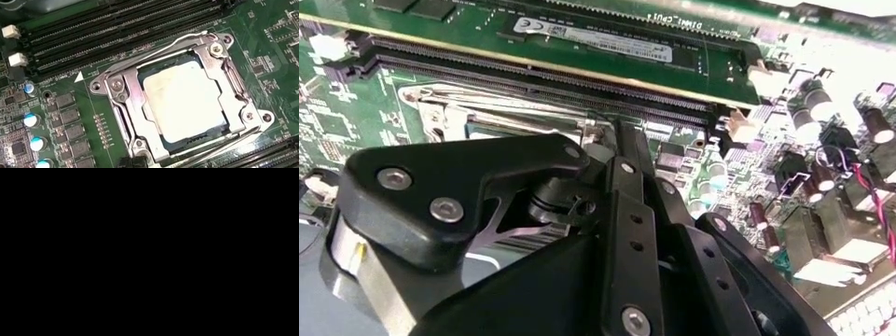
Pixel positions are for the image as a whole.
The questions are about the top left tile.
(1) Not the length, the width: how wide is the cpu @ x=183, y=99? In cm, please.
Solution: 4.5 cm.
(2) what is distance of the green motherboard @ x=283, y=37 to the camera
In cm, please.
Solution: 18.8 cm.
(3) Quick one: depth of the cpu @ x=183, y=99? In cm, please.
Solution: 16.8 cm.
